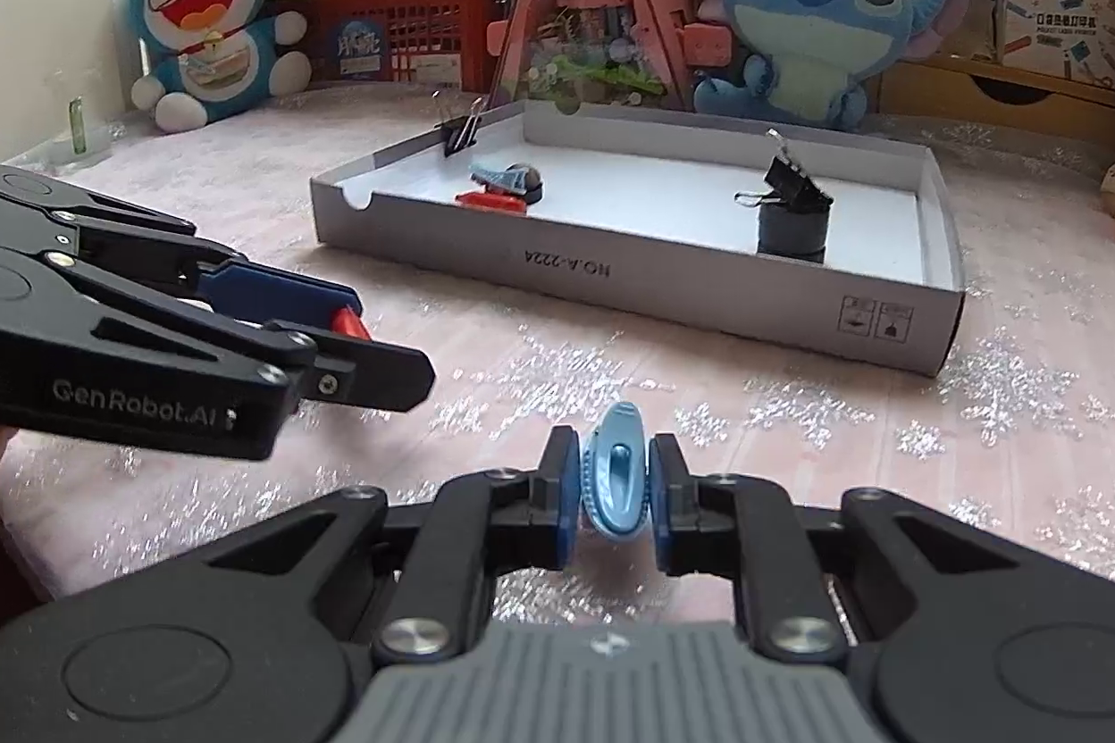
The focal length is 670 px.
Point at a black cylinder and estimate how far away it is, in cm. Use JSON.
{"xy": [792, 234], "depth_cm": 29.7}
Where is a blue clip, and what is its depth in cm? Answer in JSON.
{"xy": [615, 483], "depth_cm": 12.8}
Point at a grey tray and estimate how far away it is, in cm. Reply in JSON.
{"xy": [799, 324], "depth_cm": 23.9}
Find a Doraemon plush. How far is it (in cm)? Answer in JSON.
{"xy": [204, 19], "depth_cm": 60.2}
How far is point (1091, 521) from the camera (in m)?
0.154
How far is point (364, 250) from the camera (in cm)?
31.3
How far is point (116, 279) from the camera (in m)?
0.121
